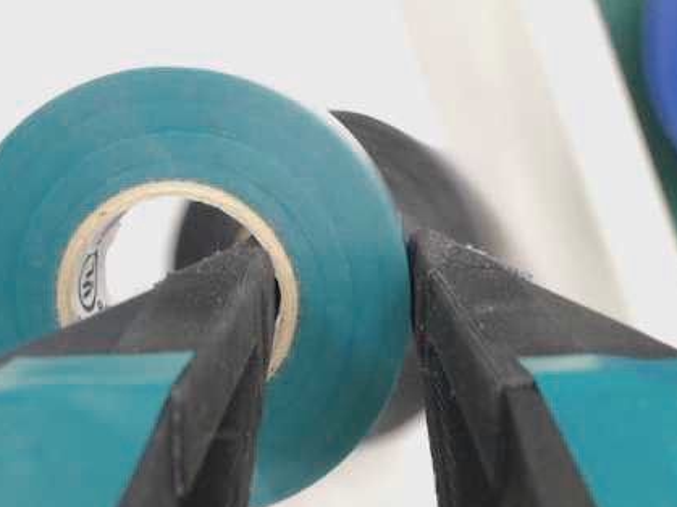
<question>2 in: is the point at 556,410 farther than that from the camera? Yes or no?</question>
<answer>yes</answer>
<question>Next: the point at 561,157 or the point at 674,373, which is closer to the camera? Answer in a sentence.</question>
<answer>Measured from the camera, the closer of the point at 561,157 and the point at 674,373 is the point at 674,373.</answer>
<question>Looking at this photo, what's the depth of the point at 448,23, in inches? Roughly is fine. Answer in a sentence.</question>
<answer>The distance from the camera to the point at 448,23 is 9 in.</answer>
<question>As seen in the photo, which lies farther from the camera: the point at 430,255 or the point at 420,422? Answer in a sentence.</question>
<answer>From the camera's viewpoint, the farther of the point at 430,255 and the point at 420,422 is the point at 420,422.</answer>
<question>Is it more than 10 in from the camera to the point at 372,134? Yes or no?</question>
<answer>no</answer>
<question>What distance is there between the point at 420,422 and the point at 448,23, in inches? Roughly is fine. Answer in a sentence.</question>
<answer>Going straight from the point at 420,422 to the point at 448,23 covers 4 in.</answer>
